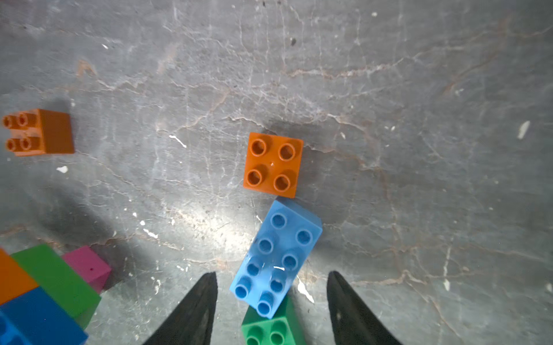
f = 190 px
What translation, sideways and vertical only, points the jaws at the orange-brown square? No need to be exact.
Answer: 0 millimeters to the right, 41 millimeters up
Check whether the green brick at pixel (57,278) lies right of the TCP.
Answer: no
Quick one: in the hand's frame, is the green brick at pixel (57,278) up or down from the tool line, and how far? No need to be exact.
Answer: 39 millimeters down
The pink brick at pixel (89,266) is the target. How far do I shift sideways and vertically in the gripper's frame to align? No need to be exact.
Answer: 149 millimeters to the left, 47 millimeters down
